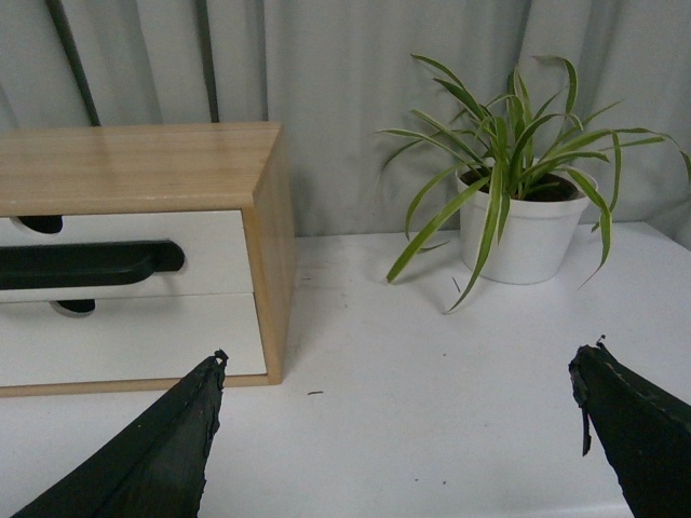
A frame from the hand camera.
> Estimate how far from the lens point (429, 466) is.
~36.0 cm
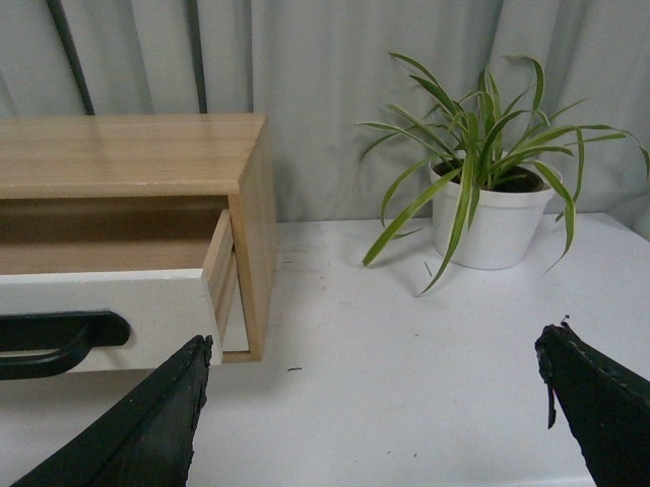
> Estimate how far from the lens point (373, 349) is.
~45.6 cm
